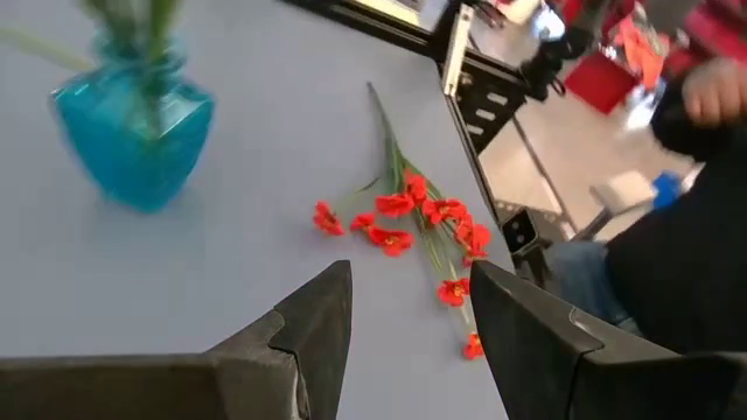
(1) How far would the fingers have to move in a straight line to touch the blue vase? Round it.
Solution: Approx. 20 centimetres
